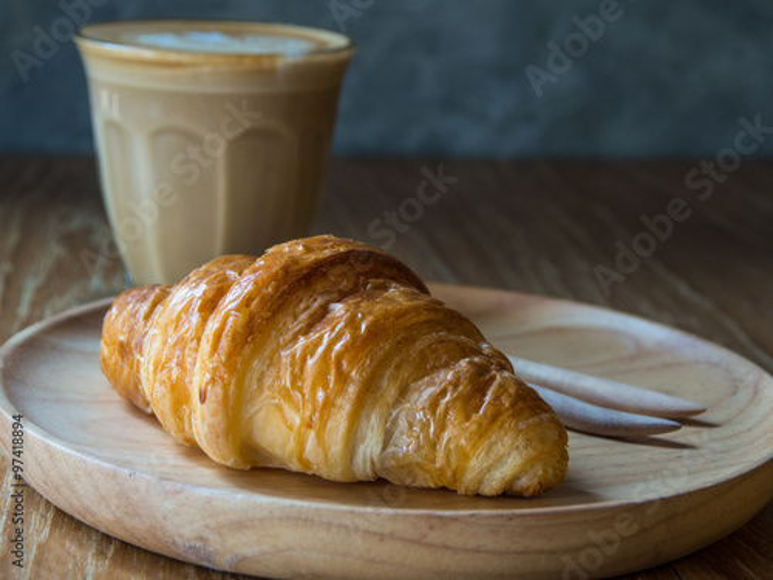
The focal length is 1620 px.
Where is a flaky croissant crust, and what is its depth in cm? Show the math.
Position in the image: (333, 371)
Endpoints: (110, 316), (565, 436)
Apparent size = sqrt((565 - 110)**2 + (436 - 316)**2) = 471 px
True size ~ 13.0 cm
Depth = focal length * true size / apparent size = 1620 * 13.0 / 471 = 44.7 cm
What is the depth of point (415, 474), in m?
0.44
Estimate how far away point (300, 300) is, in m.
0.46
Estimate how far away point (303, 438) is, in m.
0.44
